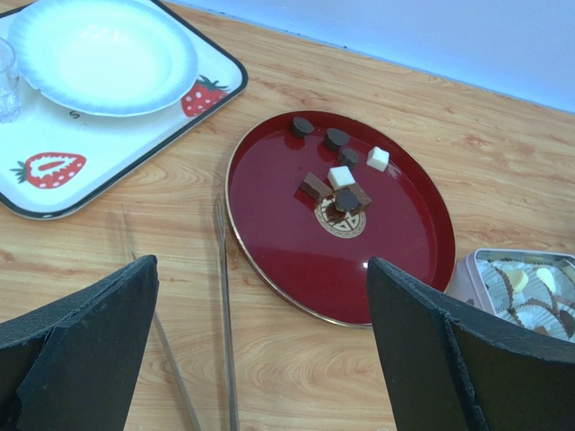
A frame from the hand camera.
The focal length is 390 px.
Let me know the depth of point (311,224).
about 47 centimeters

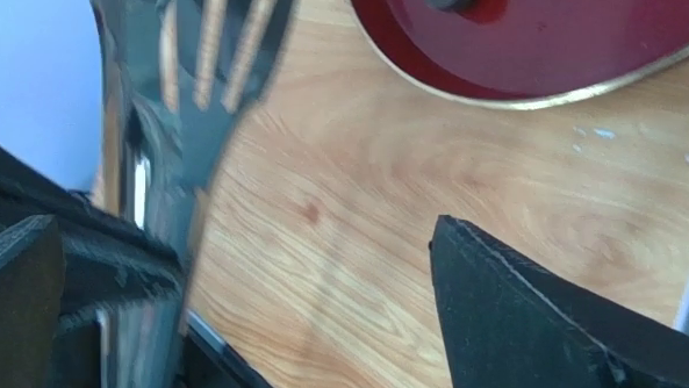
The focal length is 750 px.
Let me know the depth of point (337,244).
about 46 centimeters

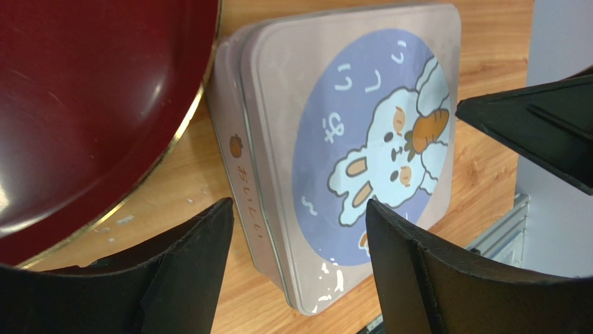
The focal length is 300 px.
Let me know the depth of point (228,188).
about 21 centimeters

